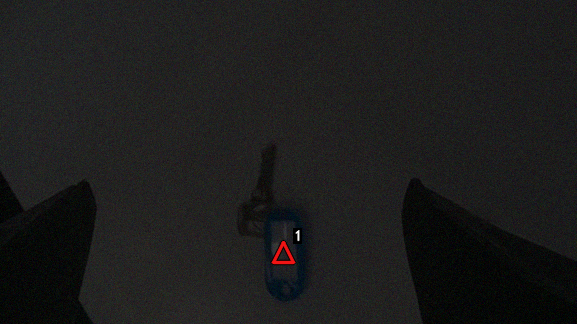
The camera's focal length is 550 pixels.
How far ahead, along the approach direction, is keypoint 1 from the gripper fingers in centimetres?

Something like 5.2 cm.

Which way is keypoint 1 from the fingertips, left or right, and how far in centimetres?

Close to 1.8 cm to the right.

